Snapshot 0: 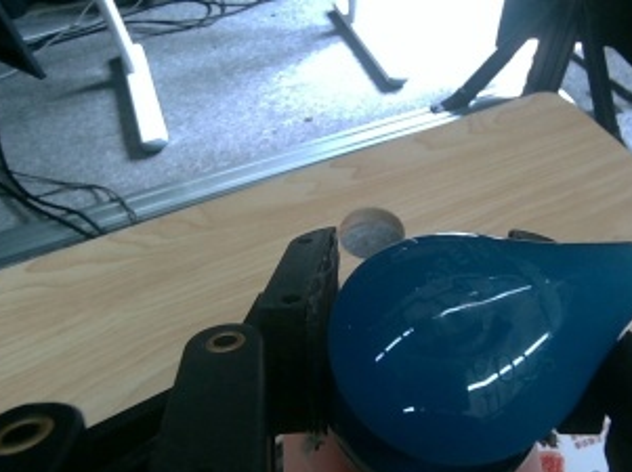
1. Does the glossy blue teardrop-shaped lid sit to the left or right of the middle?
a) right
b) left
a
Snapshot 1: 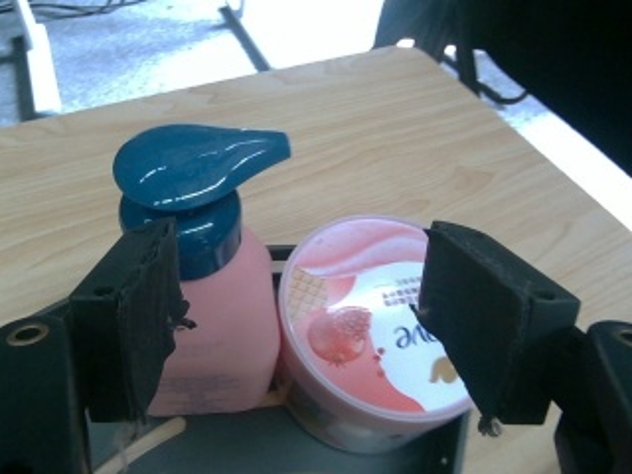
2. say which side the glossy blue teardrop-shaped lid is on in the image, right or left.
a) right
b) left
b
